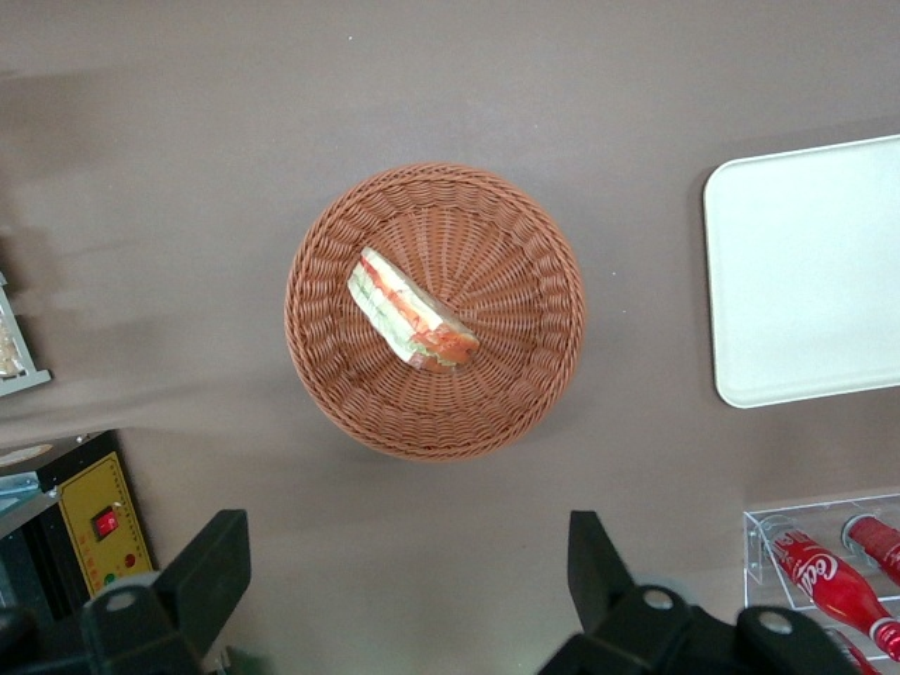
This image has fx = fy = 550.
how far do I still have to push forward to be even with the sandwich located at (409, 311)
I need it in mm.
327 mm
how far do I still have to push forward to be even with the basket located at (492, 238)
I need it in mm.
420 mm
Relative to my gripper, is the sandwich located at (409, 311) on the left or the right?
left
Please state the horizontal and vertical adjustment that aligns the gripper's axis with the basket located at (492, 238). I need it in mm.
right by 55 mm; up by 94 mm
